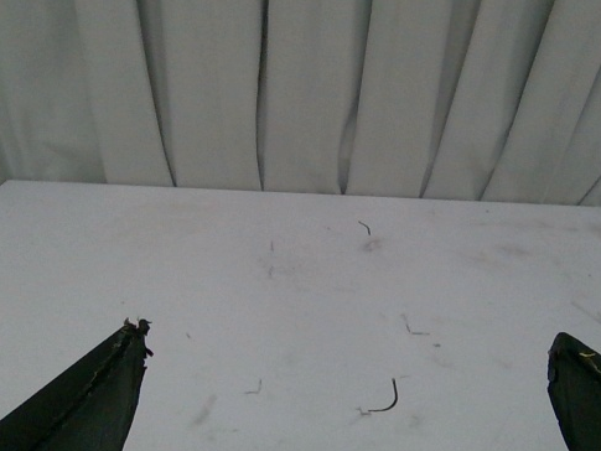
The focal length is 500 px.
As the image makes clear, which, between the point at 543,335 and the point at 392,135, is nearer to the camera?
the point at 543,335

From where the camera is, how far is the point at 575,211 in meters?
0.699

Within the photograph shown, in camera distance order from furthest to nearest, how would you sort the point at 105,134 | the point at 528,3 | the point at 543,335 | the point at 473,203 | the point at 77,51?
the point at 473,203 > the point at 105,134 > the point at 77,51 > the point at 528,3 > the point at 543,335

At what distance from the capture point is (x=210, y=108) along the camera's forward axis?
24.77 inches

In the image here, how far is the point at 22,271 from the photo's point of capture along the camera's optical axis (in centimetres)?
53.3

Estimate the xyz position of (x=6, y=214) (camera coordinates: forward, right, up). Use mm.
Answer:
(628, -378, 14)

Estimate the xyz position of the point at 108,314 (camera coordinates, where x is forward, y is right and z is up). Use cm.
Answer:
(48.1, -18.8, -8.7)

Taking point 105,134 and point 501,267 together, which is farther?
point 105,134

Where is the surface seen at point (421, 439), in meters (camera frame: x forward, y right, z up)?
(0.376, 0.092, -0.163)

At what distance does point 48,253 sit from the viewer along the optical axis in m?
0.562

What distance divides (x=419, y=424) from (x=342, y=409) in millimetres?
61

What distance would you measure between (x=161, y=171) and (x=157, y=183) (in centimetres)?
2.3

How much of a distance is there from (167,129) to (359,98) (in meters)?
0.257

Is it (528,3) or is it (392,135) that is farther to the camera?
(392,135)

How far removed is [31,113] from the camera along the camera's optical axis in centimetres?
64.3

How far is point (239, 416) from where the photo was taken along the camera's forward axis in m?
0.385

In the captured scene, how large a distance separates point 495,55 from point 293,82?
23.9 centimetres

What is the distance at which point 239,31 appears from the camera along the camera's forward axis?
0.569 meters

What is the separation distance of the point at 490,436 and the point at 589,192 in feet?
1.491

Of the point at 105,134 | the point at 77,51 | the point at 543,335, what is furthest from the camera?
the point at 105,134

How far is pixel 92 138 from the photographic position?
669 mm

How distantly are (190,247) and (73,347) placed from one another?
179 millimetres

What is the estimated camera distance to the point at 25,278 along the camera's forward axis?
1.717 feet
